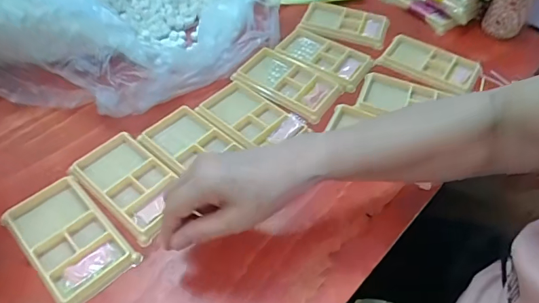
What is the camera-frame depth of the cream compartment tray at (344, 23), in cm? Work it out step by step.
Opposite edges: (303, 14), (385, 34)
Physical span across the view ≈ 13.7 cm
Span in the image = √((385 − 303)² + (34 − 14)²) = 84 px
Focal length ≈ 400 px
Depth = focal length × physical span / span in the image = 400 × 13.7 / 84 = 65.2 cm
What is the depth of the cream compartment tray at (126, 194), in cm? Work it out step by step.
Opposite edges: (80, 158), (156, 236)
Physical span across the view ≈ 11.9 cm
Span in the image = √((156 − 80)² + (236 − 158)²) = 109 px
Depth = focal length × physical span / span in the image = 400 × 11.9 / 109 = 43.7 cm
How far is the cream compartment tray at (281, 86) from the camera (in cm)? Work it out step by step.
Opposite edges: (249, 59), (330, 106)
Physical span across the view ≈ 12.9 cm
Span in the image = √((330 − 249)² + (106 − 59)²) = 94 px
Depth = focal length × physical span / span in the image = 400 × 12.9 / 94 = 54.9 cm
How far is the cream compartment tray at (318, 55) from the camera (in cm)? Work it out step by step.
Opposite edges: (289, 34), (363, 77)
Physical span across the view ≈ 12.8 cm
Span in the image = √((363 − 289)² + (77 − 34)²) = 86 px
Depth = focal length × physical span / span in the image = 400 × 12.8 / 86 = 59.5 cm
